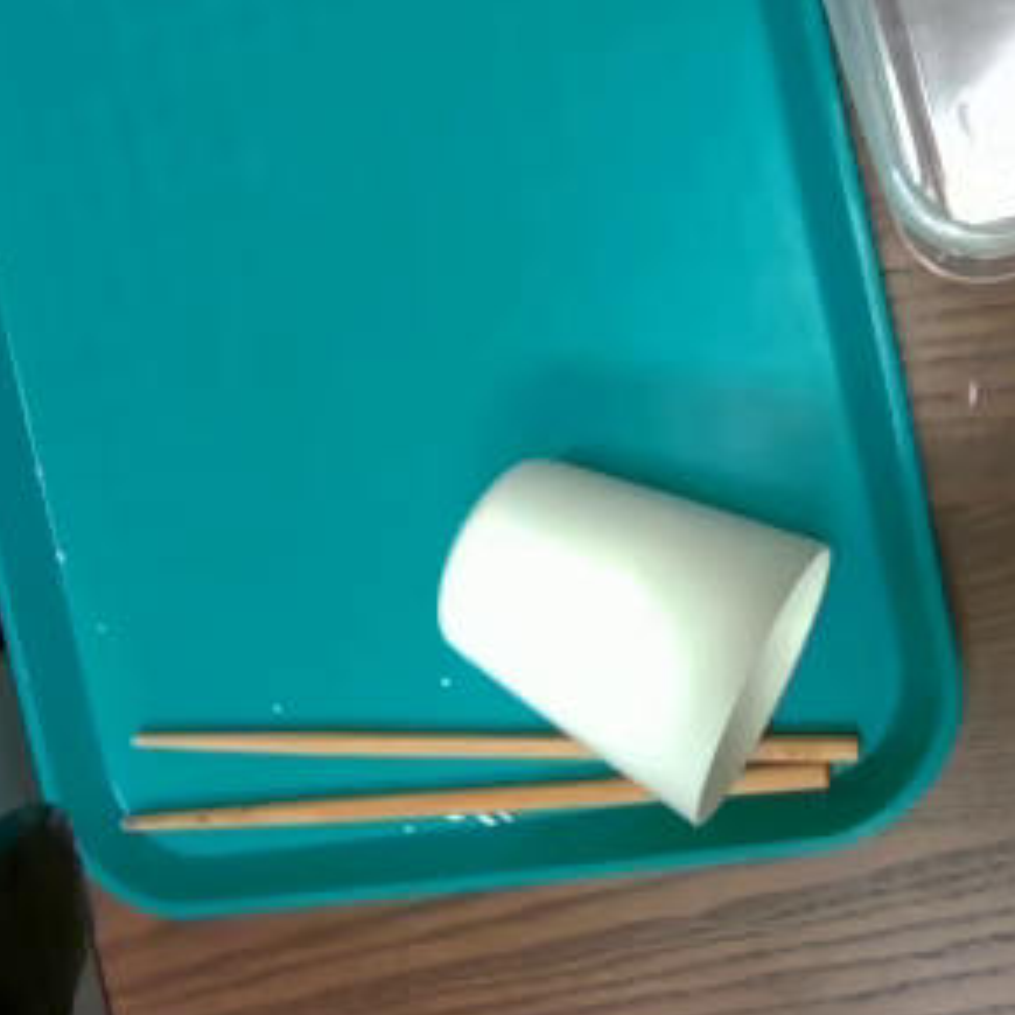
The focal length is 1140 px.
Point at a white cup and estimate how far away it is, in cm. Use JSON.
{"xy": [628, 603], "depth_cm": 26.8}
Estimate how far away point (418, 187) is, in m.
0.343
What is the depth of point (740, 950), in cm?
34.0
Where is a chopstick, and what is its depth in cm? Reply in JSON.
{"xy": [768, 778], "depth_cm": 32.3}
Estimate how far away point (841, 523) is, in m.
0.317
